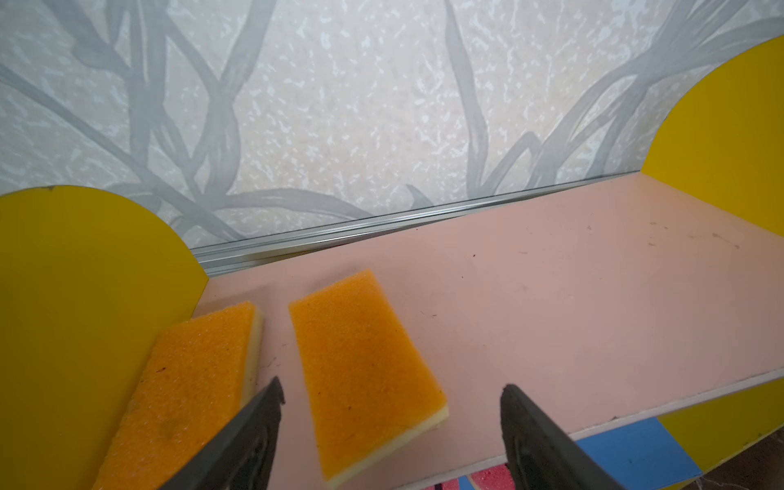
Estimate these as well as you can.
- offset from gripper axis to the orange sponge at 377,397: 0.2 inches to the left; 2.0 inches down
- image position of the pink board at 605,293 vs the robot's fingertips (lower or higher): higher
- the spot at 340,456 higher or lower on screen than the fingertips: lower
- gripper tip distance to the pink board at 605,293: 7.6 inches
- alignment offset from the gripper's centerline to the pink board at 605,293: 6.3 inches to the right; 1.3 inches down
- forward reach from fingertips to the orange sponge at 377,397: 1.5 inches
